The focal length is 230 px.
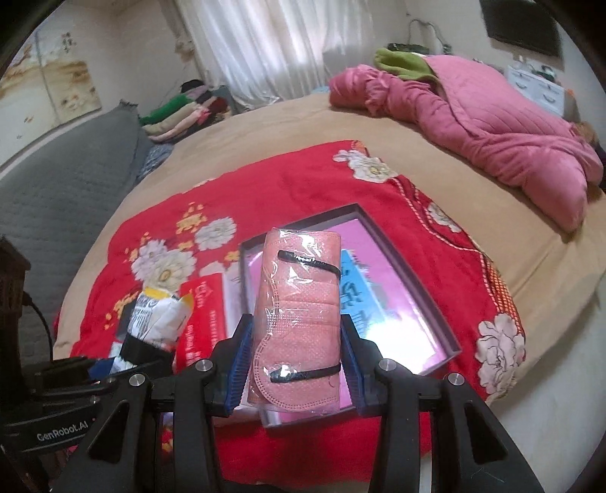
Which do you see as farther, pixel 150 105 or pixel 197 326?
pixel 150 105

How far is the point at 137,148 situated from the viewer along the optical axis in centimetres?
122.4

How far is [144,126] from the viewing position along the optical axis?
138.0 cm

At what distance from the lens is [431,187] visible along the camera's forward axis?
438 millimetres

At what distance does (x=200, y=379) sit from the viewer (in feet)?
0.221

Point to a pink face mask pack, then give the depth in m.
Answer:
[295, 296], 0.110 m

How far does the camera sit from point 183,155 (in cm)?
112.2

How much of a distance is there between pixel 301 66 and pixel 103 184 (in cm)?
236.6

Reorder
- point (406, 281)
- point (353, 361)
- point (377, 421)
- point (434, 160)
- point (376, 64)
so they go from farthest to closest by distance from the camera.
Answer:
point (376, 64) → point (434, 160) → point (406, 281) → point (377, 421) → point (353, 361)

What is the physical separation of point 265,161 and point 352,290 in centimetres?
52.2

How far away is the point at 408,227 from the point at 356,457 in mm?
349

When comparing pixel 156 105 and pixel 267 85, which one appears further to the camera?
pixel 267 85

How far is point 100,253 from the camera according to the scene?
2.089 ft

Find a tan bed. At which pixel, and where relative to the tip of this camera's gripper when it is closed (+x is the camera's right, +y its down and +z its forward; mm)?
(436, 152), offset (396, -346, 410)

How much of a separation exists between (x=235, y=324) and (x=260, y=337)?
0.548 ft

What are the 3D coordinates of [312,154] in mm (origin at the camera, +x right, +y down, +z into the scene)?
(40, -302, 625)

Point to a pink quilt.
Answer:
(492,125)

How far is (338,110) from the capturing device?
38.88 inches

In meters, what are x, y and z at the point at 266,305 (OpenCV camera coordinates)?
(-0.015, 0.022, 0.110)

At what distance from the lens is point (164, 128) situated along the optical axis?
144.1 cm

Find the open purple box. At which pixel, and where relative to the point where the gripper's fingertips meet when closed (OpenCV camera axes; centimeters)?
[390, 258], offset (13.5, -3.9, 20.1)
